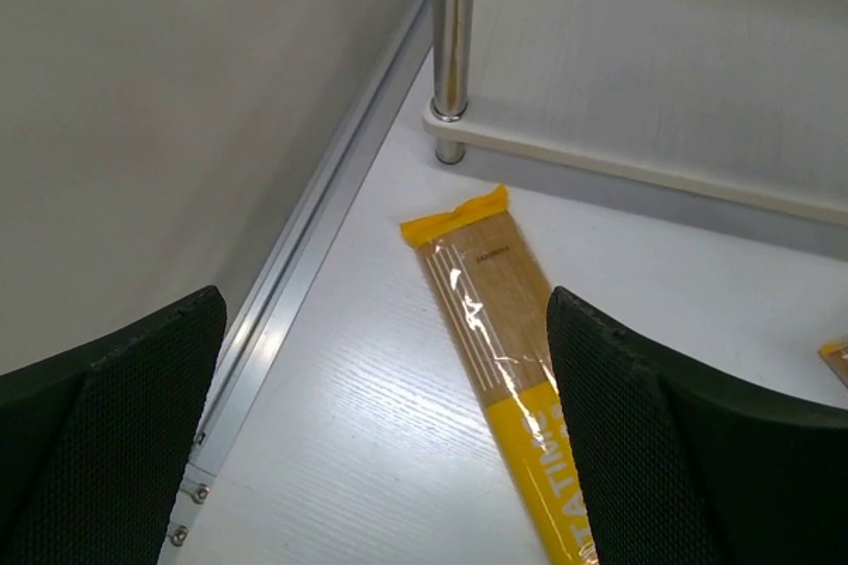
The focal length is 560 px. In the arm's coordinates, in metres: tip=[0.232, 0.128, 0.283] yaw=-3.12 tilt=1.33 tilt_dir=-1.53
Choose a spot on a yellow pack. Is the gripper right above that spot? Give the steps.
Yellow pack: at (496, 313)
Going straight down, the gripper lands at: (416, 420)
Gap right in the image ≈ 0.059 m
Gap up in the image ≈ 0.072 m
Image right, in the arm's axes = (cos(yaw), sin(yaw)) = (cos(-3.12), sin(-3.12)) = (-1.000, -0.022)
Image up, in the arm's axes = (-sin(yaw), cos(yaw)) = (0.022, -1.000)
Move = gap right × image right + gap up × image up = 0.059 × (-1.000, -0.022) + 0.072 × (0.022, -1.000) = (-0.057, -0.073) m
New position = tip + move = (0.232, 0.128) + (-0.057, -0.073) = (0.175, 0.055) m
Length of the move = √((-0.057)² + (-0.073)²) = 0.093 m
Lined up (within 0.02 m)? 0.093 ≥ 0.02, so no
